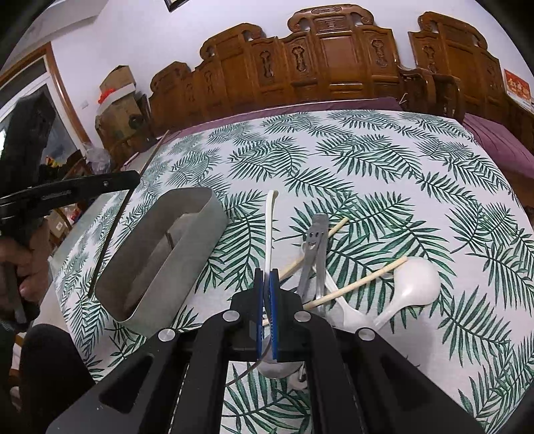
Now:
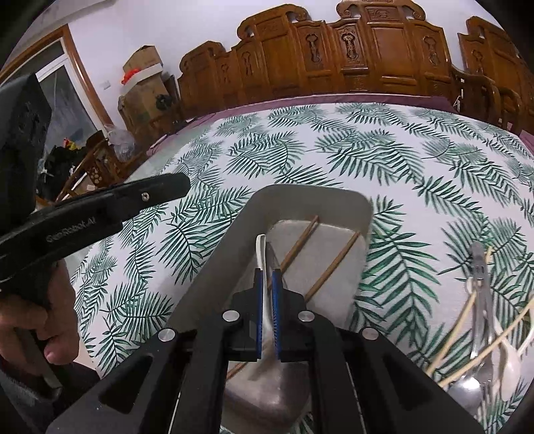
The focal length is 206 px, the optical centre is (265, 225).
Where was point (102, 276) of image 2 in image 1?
[79, 267]
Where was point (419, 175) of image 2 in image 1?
[297, 168]
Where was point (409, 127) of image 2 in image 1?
[315, 129]
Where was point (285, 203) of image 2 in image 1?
[181, 201]
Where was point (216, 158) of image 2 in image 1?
[162, 174]
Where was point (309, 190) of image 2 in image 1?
[189, 190]
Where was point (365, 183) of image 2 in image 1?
[247, 182]
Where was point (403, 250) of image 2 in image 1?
[252, 225]
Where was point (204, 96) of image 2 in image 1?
[172, 114]
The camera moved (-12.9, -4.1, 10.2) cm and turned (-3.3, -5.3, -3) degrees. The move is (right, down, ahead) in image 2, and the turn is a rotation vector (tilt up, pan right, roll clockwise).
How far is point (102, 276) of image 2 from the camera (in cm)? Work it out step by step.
In image 1: (79, 267)
Lens distortion: too large to triangulate
Estimated depth: about 30.4 cm
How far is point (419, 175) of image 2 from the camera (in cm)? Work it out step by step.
In image 1: (297, 168)
Lens distortion: too large to triangulate
Estimated depth: about 22.7 cm
